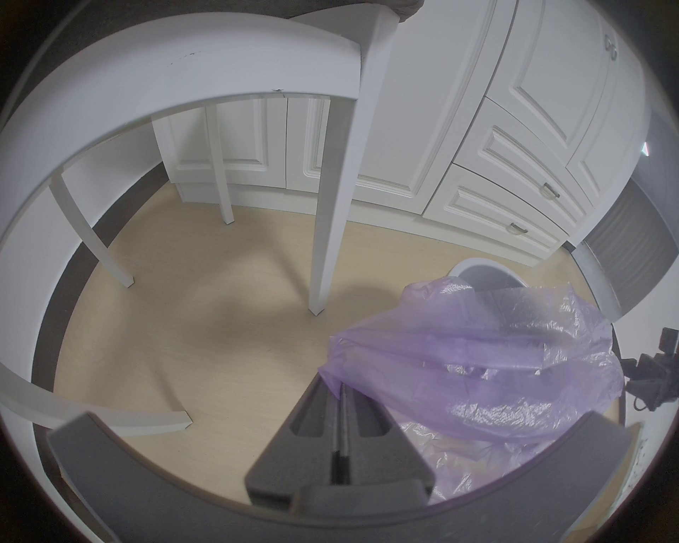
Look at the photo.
Between pixel (388, 304) and pixel (224, 370), the one that lies farther from the camera is pixel (388, 304).
Comparing pixel (229, 123) and pixel (323, 202), the more distant object is pixel (229, 123).
Seen from the camera, pixel (255, 369) lies at a depth of 28 centimetres.
The distance from the camera to pixel (301, 225) is 51 centimetres.
From where the picture was taken, pixel (225, 142) is about 35 centimetres away.
A string stretched from pixel (301, 225) to pixel (224, 370) would measure 41 centimetres.
